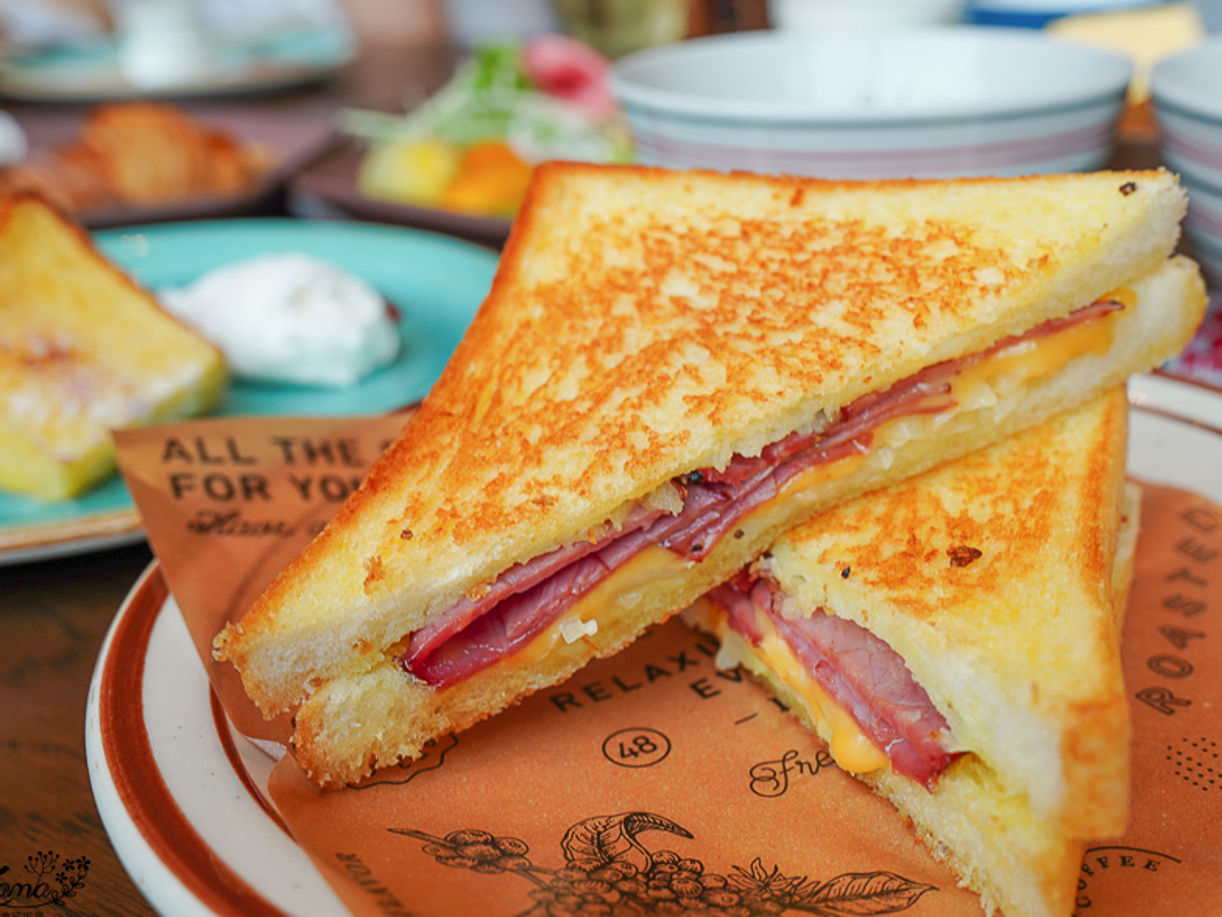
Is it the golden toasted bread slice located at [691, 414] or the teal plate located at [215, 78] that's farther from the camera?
the teal plate
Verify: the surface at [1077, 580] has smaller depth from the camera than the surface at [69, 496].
yes
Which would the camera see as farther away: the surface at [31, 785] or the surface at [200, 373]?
the surface at [200, 373]
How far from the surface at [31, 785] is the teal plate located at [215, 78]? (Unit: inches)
18.8 inches
